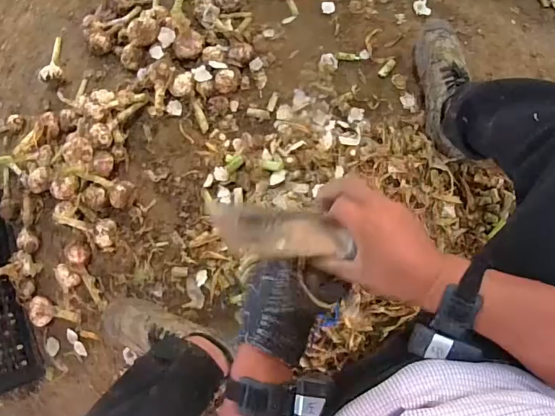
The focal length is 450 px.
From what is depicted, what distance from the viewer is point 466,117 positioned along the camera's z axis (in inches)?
23.63

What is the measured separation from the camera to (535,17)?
713 mm

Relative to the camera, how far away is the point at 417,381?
1.194 feet

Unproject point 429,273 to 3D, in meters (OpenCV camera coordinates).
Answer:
(0.134, 0.057, 0.373)

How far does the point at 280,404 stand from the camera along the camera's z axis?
38.3cm

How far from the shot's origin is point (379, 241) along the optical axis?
37.9cm

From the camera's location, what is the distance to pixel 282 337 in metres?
0.409

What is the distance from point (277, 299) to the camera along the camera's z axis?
1.335 feet

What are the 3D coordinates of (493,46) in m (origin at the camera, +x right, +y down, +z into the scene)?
(0.411, -0.313, 0.739)

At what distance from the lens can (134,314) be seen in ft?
2.384

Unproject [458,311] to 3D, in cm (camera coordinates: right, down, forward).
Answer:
(16.0, 9.1, 36.2)

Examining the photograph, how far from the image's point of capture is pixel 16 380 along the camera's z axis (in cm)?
73.1
